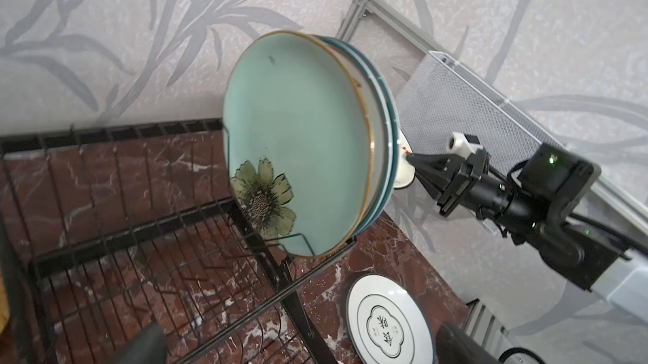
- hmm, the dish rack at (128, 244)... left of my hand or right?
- left
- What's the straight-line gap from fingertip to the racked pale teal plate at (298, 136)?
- around 19.0cm
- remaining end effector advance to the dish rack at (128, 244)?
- around 26.8cm
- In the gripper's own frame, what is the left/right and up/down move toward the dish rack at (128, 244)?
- left 26.1cm, down 17.6cm
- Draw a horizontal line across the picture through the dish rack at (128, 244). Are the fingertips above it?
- no
